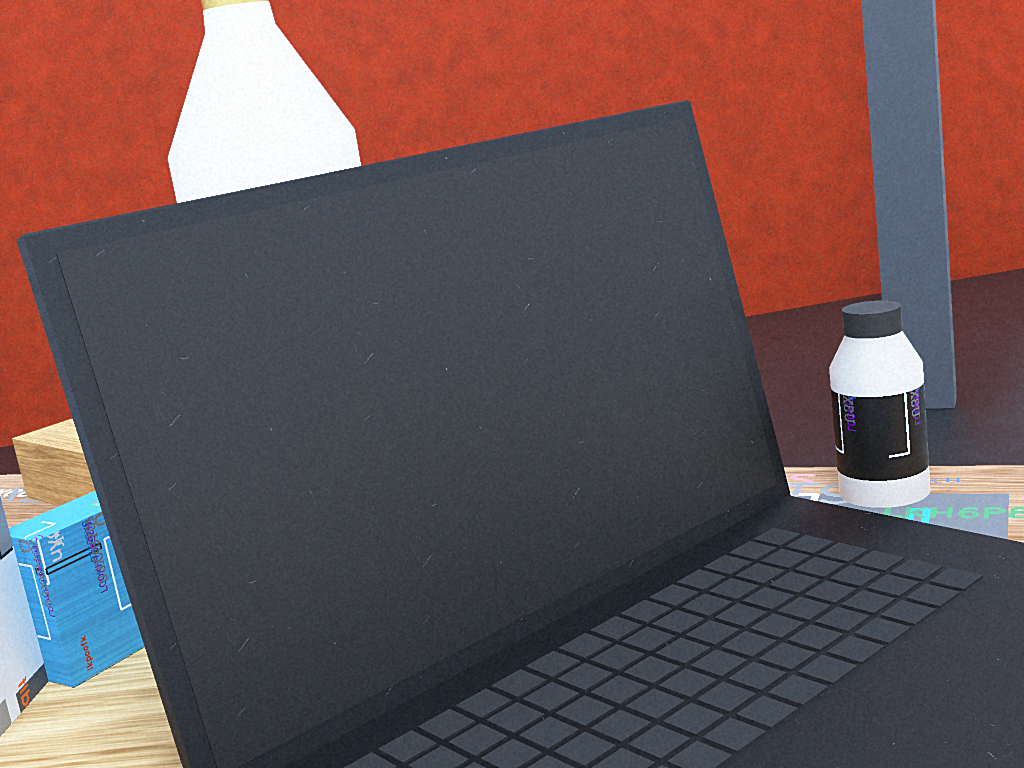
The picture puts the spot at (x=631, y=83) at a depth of 4089 mm.
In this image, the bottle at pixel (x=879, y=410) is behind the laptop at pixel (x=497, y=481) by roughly 102 mm.
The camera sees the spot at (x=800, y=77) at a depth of 4169 mm.
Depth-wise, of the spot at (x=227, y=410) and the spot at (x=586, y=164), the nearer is the spot at (x=227, y=410).
